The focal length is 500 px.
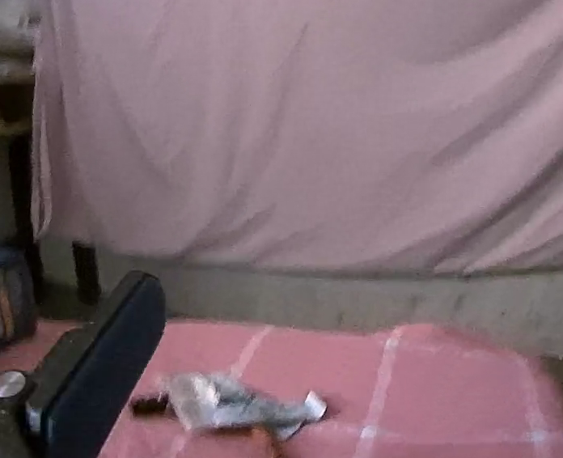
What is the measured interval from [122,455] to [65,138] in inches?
46.72

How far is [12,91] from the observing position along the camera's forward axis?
1165 mm

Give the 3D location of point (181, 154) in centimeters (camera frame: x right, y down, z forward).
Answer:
(-25.7, -18.1, 124.4)

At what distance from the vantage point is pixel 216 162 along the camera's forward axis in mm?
1217

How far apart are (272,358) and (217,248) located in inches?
36.83

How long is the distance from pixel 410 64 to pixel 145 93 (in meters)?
0.679

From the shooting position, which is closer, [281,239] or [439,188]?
[439,188]

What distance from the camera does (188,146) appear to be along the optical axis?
1231mm

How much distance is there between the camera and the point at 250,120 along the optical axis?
116.4 centimetres

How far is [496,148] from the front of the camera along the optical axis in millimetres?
988

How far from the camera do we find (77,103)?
1.269 metres

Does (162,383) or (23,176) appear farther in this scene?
(23,176)

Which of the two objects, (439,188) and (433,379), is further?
(439,188)

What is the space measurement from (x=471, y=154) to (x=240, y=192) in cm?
55.8

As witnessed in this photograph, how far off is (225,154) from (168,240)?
30.1 centimetres

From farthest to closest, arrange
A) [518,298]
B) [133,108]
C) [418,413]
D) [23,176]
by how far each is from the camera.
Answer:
[23,176]
[133,108]
[518,298]
[418,413]

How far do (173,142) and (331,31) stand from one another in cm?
48.8

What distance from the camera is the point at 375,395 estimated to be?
12.90 inches

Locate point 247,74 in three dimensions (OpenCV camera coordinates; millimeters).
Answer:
(-87, -361, 1139)

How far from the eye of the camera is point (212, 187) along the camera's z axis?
1.238m

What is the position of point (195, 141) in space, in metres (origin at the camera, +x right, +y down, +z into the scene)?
(-0.219, -0.213, 1.221)

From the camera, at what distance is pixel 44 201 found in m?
1.234

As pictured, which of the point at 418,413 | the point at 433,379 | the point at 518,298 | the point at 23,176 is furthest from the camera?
the point at 23,176
